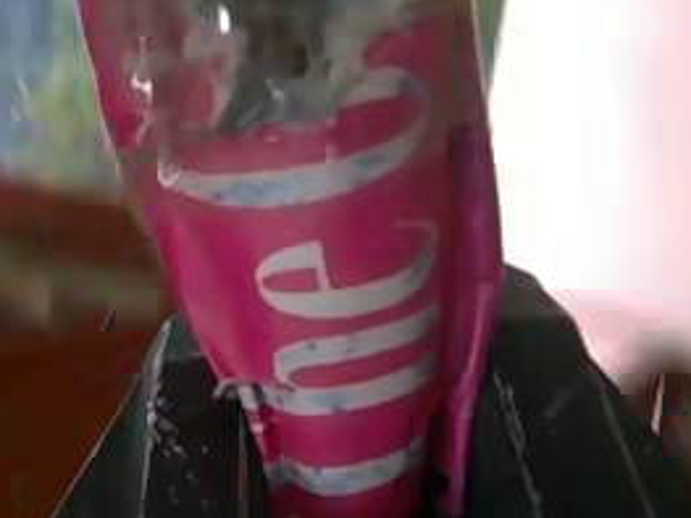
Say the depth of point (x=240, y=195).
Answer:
Close to 0.060 metres.
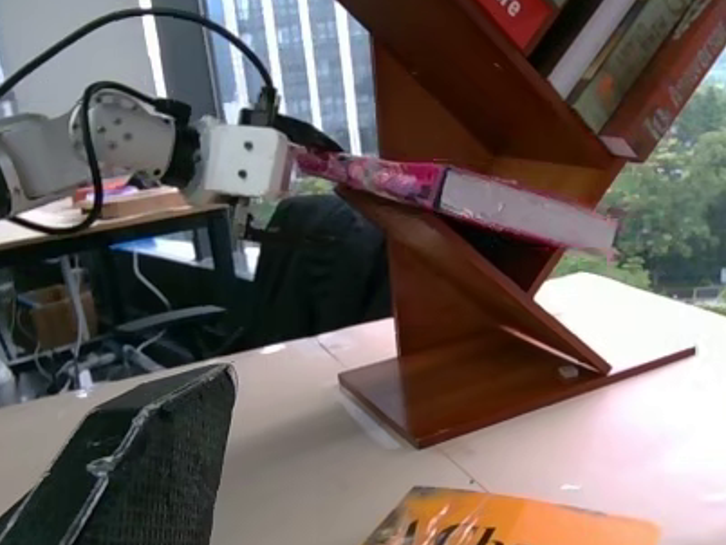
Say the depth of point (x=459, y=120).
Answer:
Close to 0.613 metres.
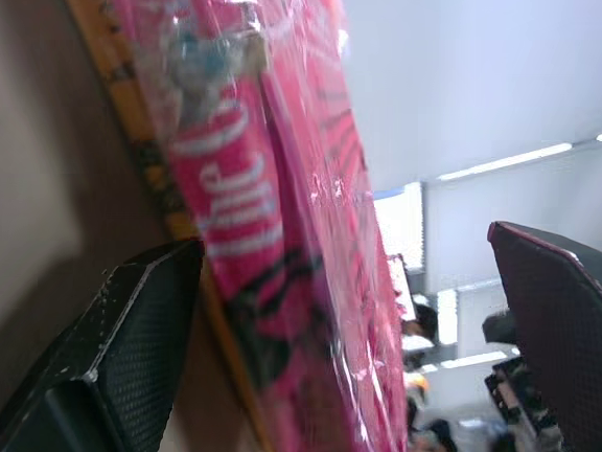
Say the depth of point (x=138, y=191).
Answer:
Close to 0.104 metres.
